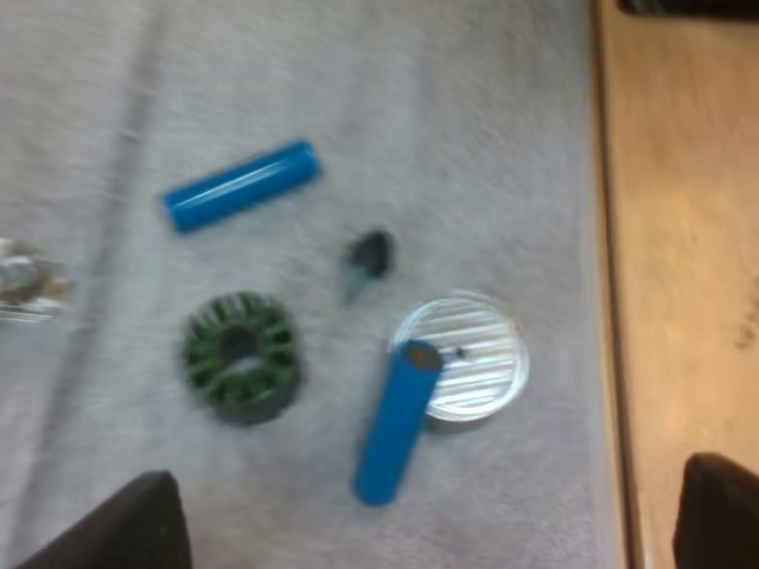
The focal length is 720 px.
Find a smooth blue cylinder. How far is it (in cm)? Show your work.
Position in the image: (196, 204)
Opposite edges: (170, 214), (316, 155)
Size in pixels = √((316 − 170)² + (214 − 155)²) = 157 px
Real size ≈ 6.5 cm
Distance = focal length × real size ÷ size in pixels = 720 × 6.5 ÷ 157 = 29.8 cm
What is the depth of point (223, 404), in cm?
24.3
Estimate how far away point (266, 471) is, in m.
0.269
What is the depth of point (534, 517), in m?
0.270
